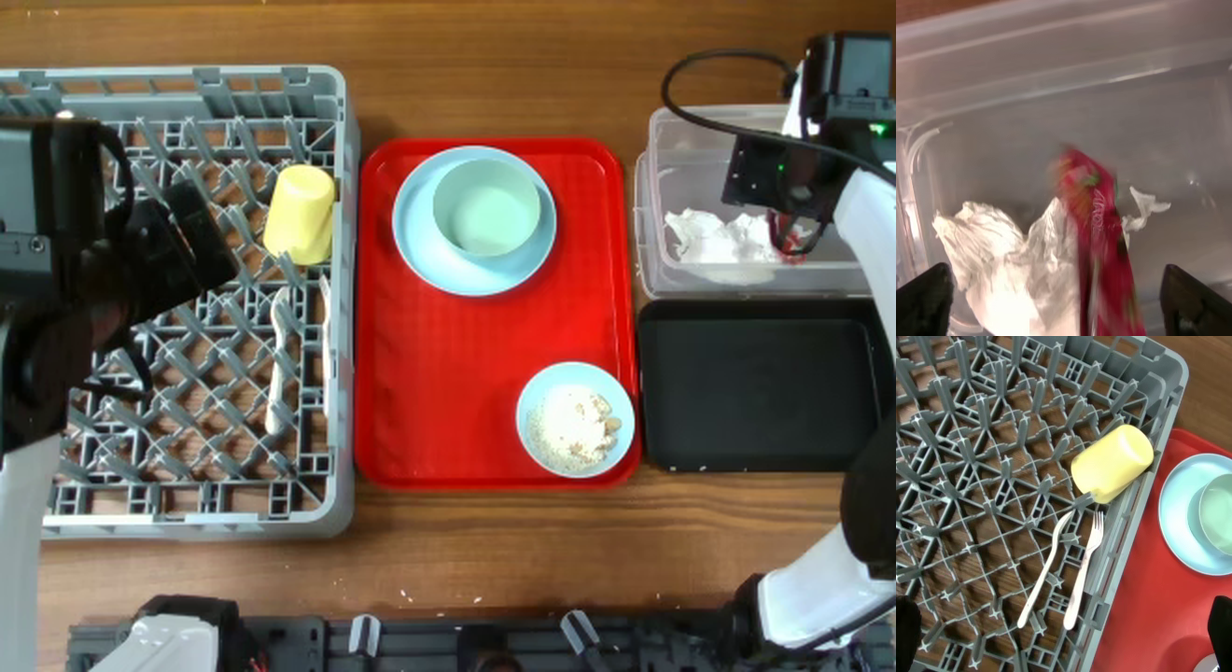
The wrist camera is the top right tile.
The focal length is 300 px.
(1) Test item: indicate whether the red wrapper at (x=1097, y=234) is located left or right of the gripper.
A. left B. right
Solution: B
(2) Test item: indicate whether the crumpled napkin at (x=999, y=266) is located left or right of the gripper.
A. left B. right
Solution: A
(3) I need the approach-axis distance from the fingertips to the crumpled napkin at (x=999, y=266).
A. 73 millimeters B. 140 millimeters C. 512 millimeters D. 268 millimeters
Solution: A
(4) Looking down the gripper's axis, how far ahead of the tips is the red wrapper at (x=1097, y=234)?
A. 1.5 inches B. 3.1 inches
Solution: B
